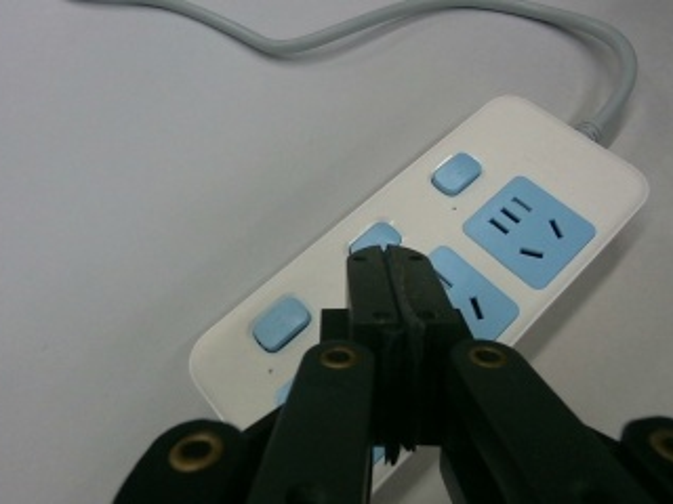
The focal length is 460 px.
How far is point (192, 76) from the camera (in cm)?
24.7
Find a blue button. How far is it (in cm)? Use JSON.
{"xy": [459, 171], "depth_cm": 17.0}
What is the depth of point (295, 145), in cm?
22.0
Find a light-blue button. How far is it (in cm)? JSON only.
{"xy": [385, 229], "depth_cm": 16.3}
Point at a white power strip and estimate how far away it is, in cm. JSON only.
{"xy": [516, 198], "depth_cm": 16.5}
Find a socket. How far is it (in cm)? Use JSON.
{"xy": [524, 225], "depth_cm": 16.0}
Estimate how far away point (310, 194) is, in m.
0.207
